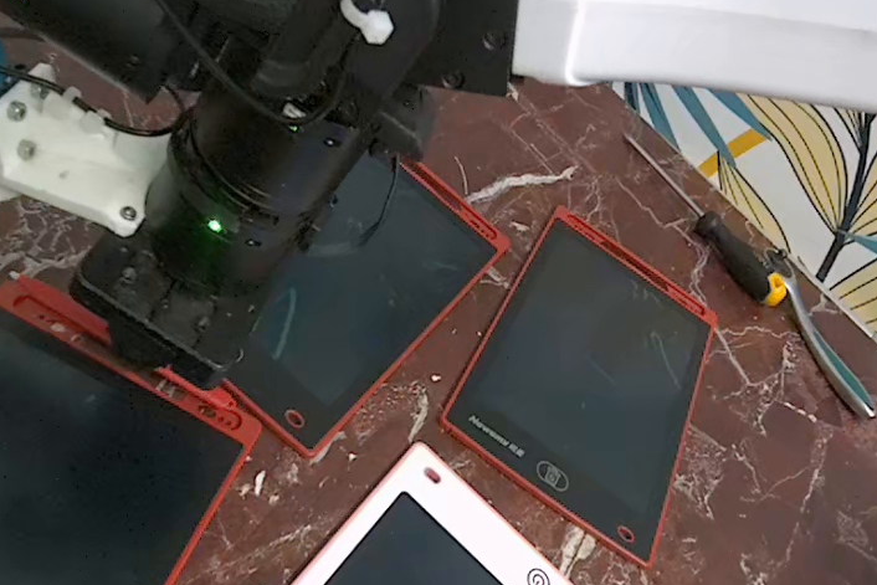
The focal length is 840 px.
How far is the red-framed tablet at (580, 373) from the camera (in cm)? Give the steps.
Real size ≈ 14.3 cm
Opposite edges: (492, 325), (685, 432)
Apparent size = √((685 − 492)² + (432 − 325)²) = 221 px
Distance from the camera = focal length × real size / apparent size = 840 × 14.3 / 221 = 54.4 cm
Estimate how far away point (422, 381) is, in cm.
49.1
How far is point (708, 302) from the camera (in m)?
0.64
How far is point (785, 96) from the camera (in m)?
0.25
